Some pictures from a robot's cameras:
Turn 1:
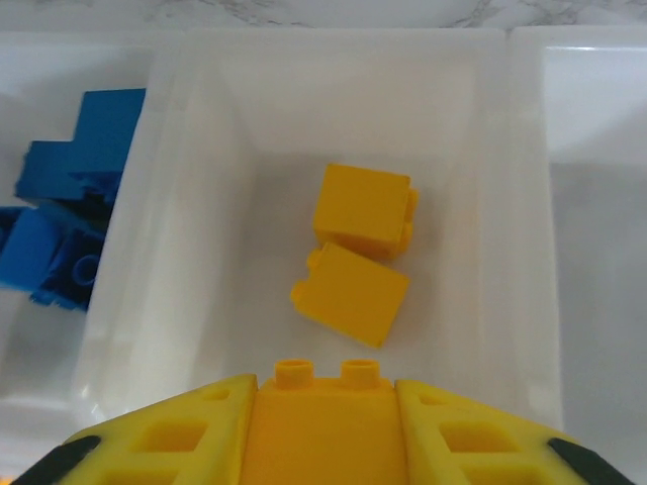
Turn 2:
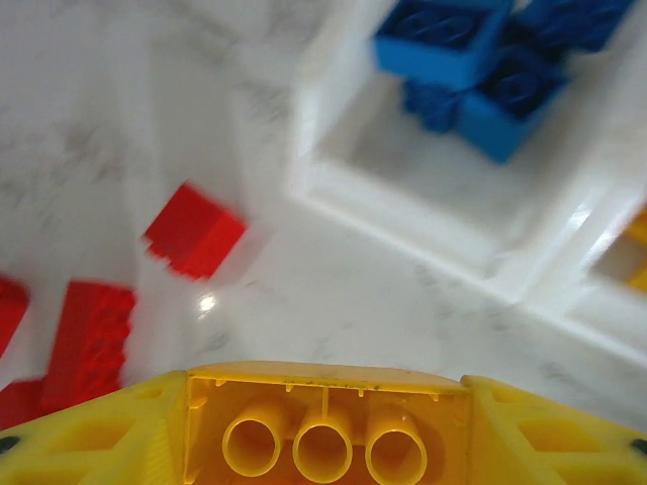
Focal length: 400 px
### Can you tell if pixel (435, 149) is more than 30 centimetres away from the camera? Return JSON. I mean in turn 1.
{"result": false}

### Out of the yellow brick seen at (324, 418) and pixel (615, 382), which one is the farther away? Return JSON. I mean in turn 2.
{"result": "pixel (615, 382)"}

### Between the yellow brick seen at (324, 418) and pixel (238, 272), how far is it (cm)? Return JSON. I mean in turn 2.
{"result_cm": 15.0}

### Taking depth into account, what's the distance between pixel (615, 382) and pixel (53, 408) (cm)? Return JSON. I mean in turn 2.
{"result_cm": 26.8}

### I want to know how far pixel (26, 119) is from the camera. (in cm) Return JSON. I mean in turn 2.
{"result_cm": 28.6}

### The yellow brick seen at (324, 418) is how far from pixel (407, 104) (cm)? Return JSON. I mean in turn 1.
{"result_cm": 13.1}

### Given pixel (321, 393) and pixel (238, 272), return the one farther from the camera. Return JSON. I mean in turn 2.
{"result": "pixel (238, 272)"}

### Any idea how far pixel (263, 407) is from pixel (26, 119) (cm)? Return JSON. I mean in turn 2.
{"result_cm": 31.0}

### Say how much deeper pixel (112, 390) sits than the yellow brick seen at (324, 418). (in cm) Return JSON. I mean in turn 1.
{"result_cm": 4.0}

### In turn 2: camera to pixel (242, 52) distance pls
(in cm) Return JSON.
{"result_cm": 26.6}

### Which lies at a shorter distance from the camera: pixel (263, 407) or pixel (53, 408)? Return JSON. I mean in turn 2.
{"result": "pixel (263, 407)"}

